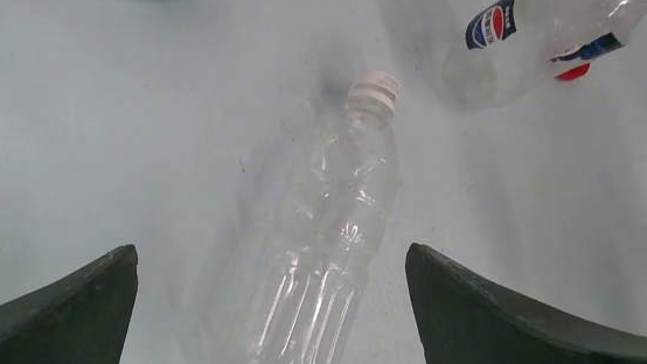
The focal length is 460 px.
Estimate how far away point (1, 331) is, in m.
0.083
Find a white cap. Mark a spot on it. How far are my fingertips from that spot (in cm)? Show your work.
Where the fingertips would meet: at (271, 258), depth ≈ 14.9 cm
White cap: at (378, 86), depth ≈ 28.7 cm
Forward = object depth - fingertip depth = 28.7 - 14.9 = 13.8 cm
Right of the fingertips ≈ 6.6 cm
Down from the fingertips ≈ -9.2 cm
Distance = √(forward² + right² + down²) = √(13.8² + 6.6² + (-9.2)²) = 17.9 cm
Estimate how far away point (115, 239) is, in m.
0.276
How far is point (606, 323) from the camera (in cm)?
35.3
